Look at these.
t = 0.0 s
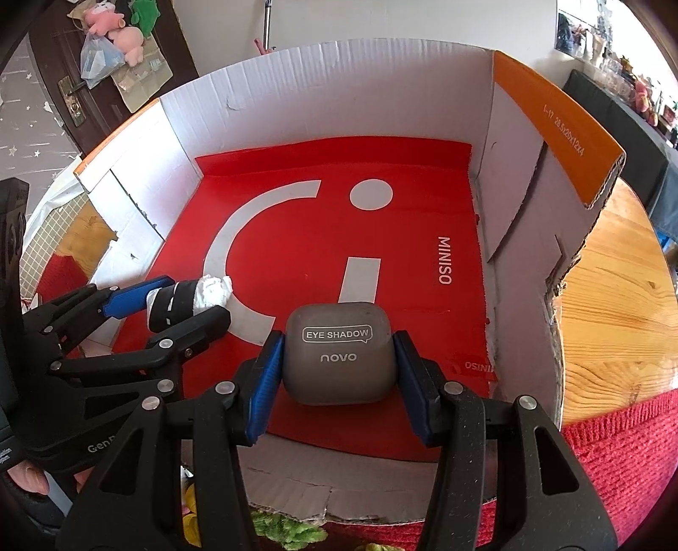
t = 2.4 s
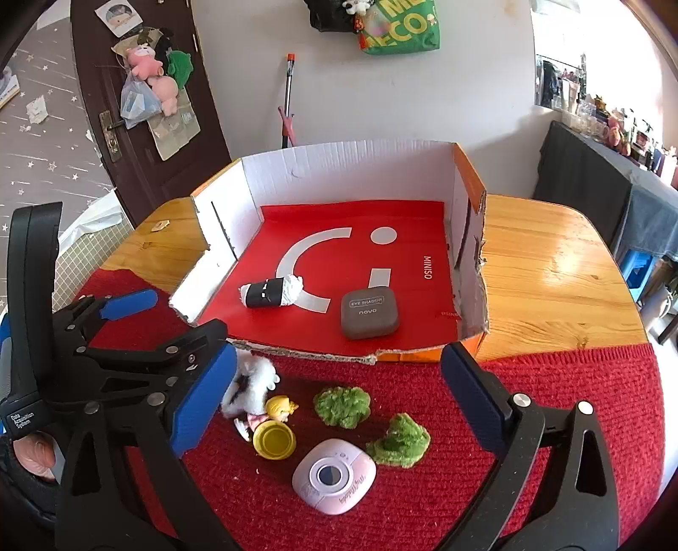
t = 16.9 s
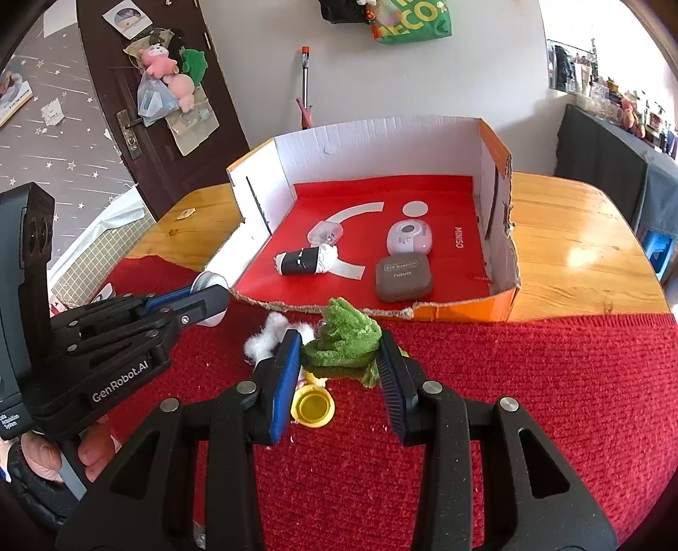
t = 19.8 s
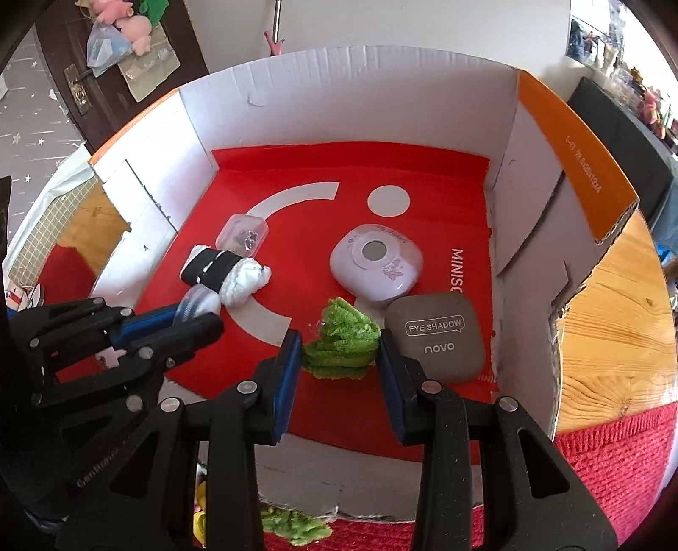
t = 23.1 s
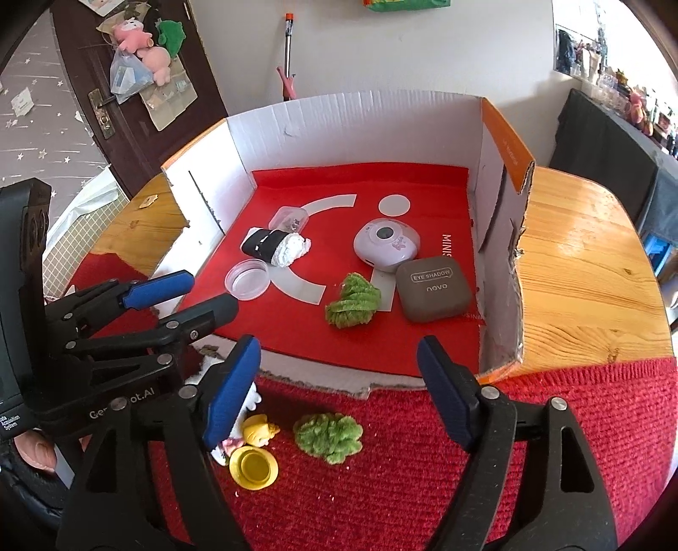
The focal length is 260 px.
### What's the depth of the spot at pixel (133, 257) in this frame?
12.5 in

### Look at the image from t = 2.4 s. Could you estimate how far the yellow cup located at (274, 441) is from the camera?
6.2 in

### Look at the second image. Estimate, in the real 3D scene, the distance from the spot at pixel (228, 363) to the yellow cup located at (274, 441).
4.0 in

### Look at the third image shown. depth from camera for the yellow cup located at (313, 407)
6.6 in

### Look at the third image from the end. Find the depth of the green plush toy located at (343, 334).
4.2 in

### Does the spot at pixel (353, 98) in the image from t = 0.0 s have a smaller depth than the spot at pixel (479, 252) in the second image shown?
yes

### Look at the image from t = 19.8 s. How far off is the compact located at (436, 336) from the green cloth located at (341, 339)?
1.8 in

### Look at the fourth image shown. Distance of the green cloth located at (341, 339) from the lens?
4.2 in

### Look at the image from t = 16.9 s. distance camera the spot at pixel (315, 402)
6.7 in

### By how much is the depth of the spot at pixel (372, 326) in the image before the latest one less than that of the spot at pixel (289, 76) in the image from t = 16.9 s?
39.0 in

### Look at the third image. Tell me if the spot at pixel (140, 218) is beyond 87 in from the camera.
no

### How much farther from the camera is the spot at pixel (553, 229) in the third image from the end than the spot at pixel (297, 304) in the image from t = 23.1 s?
1.4 in

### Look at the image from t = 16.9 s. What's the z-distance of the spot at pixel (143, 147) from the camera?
35.1 in

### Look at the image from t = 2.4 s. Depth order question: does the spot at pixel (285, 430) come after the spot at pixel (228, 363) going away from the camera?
yes

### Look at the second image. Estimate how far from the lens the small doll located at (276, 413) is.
6.4 in

